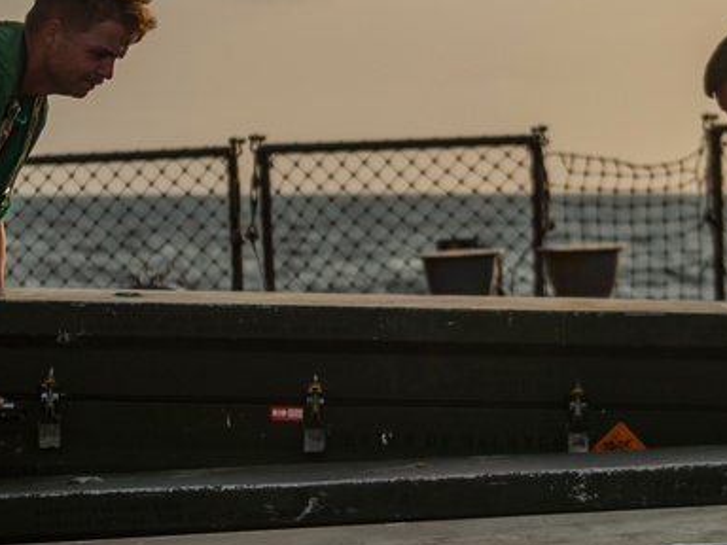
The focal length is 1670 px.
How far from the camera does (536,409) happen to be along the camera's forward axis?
438cm

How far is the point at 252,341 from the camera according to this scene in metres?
4.33

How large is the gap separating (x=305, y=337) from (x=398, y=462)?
1.40 ft

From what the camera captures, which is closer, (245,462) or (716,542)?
(716,542)

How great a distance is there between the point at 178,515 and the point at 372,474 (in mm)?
440

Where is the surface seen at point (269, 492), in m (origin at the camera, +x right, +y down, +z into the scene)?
(-0.20, 0.48, 3.67)

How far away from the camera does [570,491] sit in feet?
12.0

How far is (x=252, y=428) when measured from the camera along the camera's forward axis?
4.36 metres

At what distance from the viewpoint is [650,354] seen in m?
4.38

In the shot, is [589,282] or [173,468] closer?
[173,468]

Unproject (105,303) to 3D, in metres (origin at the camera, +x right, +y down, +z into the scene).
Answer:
(-0.67, 0.08, 4.36)

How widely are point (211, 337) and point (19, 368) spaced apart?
50 centimetres

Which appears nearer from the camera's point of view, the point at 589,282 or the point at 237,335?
the point at 237,335

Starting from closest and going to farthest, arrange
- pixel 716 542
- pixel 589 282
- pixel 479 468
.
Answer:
pixel 716 542 < pixel 479 468 < pixel 589 282

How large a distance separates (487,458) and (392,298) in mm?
693

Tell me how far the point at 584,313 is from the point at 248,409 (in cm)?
90

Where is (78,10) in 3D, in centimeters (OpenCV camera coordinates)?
(-75, -69, 440)

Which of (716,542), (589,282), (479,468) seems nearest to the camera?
(716,542)

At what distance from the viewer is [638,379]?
438cm

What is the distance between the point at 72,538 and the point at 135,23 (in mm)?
1485

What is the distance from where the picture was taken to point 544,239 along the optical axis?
12.8m

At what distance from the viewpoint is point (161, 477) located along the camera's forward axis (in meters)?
3.92

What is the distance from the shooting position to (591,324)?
435 centimetres
